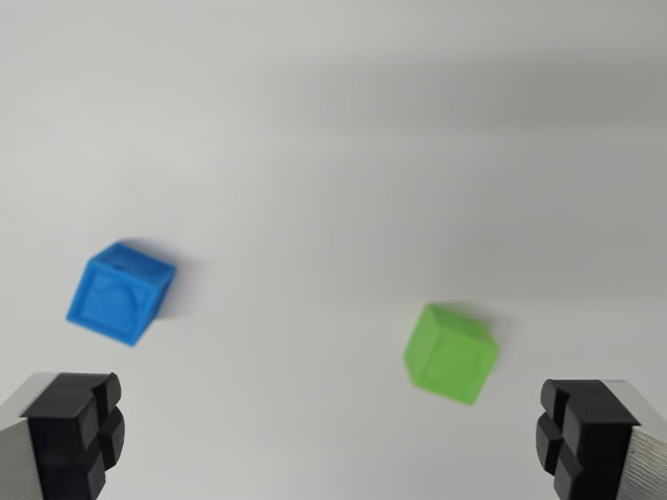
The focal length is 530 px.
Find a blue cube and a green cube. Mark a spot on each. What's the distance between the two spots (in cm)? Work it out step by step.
Blue cube: pixel (123, 285), depth ≈ 38.9 cm
Green cube: pixel (450, 356), depth ≈ 42.0 cm
Difference in the image plane ≈ 25.4 cm
Depth difference = 42.0 − 38.9 = 3.1 cm
Distance = √(difference in the image plane² + depth difference²) = √(25.4² + 3.1²) = 25.6 cm
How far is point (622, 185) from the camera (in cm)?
44.2
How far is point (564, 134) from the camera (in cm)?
42.9
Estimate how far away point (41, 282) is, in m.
0.45
